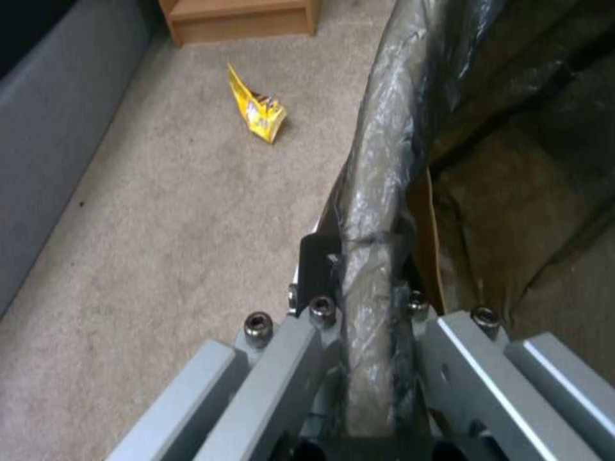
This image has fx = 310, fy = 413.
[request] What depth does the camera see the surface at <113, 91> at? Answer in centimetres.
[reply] around 77.1 centimetres
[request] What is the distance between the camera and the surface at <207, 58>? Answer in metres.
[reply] around 0.833 metres
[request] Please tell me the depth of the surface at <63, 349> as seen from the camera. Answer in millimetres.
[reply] around 508 millimetres
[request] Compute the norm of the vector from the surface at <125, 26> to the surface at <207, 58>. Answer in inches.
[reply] around 8.3 inches
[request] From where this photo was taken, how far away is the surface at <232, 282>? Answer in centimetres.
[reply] around 51.4 centimetres
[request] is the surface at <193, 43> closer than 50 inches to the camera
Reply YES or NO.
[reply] YES
